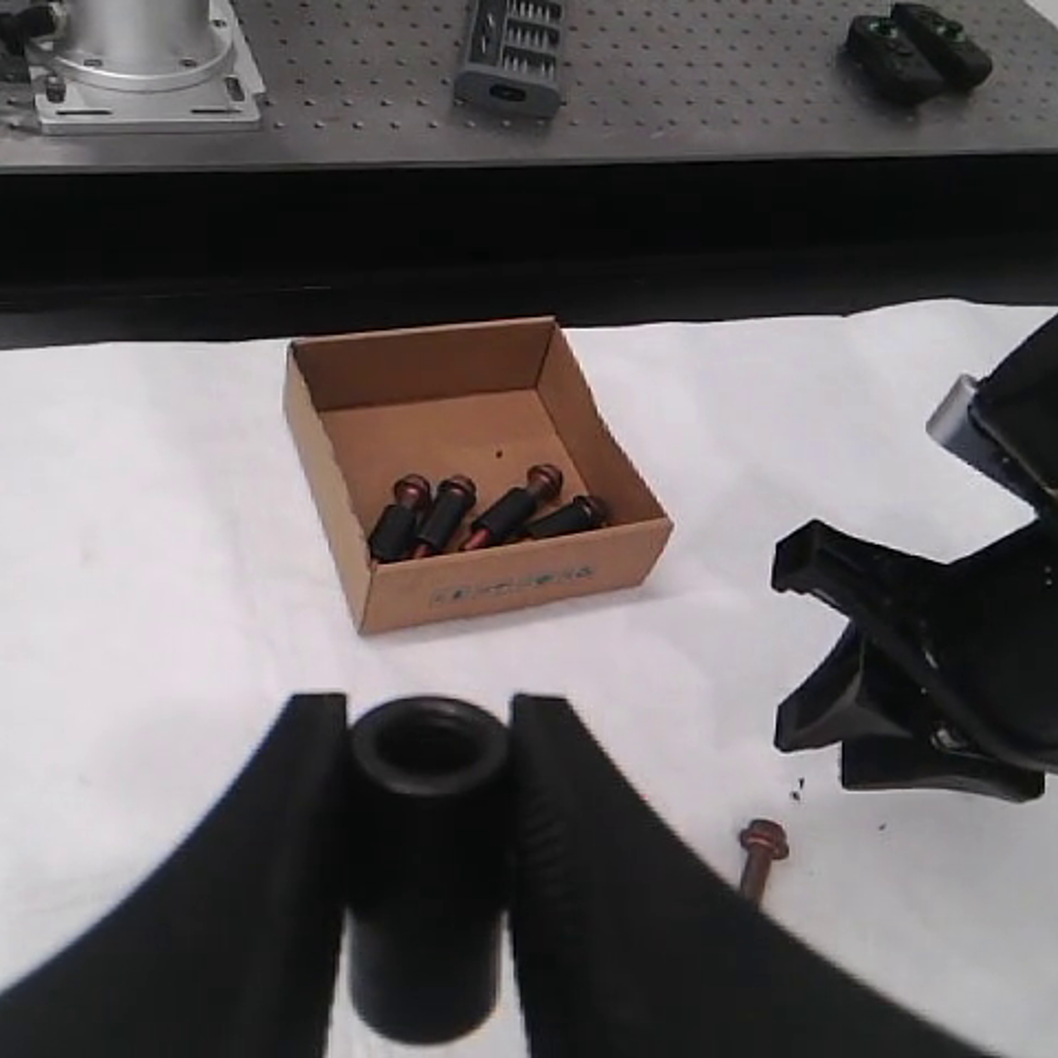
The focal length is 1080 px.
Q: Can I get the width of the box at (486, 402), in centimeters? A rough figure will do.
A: About 16 centimeters.
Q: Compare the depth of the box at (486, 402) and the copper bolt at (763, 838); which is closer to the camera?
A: That would be the copper bolt.
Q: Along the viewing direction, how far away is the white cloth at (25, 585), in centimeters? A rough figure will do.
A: That's 49 centimeters.
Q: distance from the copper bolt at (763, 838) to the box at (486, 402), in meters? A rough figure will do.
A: Somewhere around 0.27 meters.
